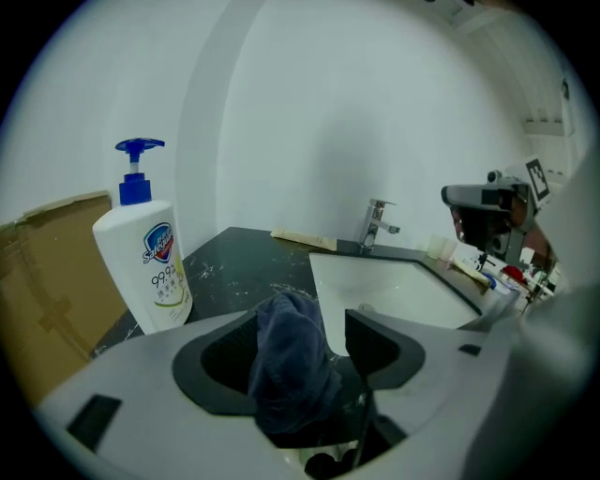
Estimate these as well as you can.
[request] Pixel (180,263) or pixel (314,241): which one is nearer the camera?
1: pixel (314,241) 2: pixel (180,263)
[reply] 2
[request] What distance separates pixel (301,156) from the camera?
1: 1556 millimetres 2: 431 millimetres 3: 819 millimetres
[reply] 2
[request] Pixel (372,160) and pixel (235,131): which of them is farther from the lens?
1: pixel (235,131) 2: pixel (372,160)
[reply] 2
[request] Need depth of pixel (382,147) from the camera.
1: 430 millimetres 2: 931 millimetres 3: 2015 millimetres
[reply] 1
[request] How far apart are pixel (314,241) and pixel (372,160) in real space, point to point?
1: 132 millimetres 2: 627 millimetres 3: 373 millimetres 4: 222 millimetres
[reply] 3
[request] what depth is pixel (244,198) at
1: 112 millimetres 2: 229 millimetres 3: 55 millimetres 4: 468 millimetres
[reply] 4
